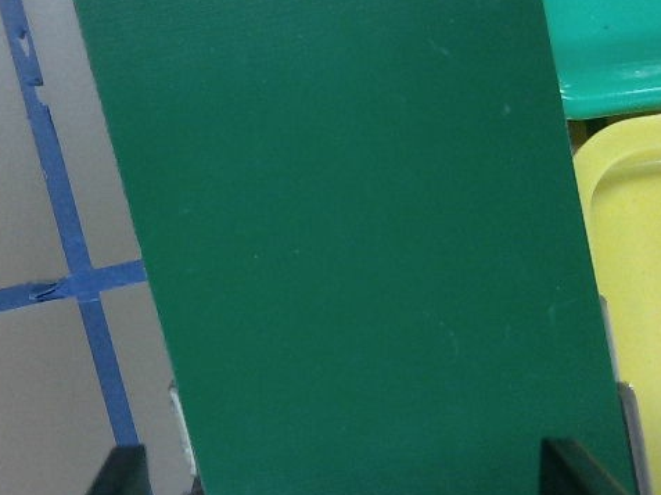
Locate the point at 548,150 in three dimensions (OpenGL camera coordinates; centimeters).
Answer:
(7.3, 3.3, -22.0)

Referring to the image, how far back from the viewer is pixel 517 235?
22.3cm

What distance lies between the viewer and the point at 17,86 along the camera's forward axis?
26.7cm

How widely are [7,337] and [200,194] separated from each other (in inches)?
5.36

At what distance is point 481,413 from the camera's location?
0.754 feet

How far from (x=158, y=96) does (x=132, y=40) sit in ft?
0.063

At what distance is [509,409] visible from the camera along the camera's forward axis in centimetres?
23.1

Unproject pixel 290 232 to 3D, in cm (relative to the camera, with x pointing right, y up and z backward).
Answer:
(-1.3, 0.5, -21.5)

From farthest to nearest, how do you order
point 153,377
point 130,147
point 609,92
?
1. point 153,377
2. point 609,92
3. point 130,147

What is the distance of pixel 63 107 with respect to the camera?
27.0 cm

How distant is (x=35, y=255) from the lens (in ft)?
0.909

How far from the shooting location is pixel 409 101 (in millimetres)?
213

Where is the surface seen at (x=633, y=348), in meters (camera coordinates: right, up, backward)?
(0.139, -0.046, -0.306)

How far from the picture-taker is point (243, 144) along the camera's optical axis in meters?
0.209

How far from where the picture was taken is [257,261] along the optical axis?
0.215m

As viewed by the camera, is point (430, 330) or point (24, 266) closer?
point (430, 330)

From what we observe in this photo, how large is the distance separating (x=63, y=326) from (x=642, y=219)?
0.264 metres

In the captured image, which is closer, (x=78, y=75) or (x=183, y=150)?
(x=183, y=150)

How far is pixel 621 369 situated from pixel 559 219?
0.393 ft

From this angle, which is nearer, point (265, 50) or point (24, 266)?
point (265, 50)

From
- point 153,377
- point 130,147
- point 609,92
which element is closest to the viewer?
point 130,147

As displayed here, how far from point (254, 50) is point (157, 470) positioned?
0.196m

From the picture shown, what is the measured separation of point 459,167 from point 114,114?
0.115 metres
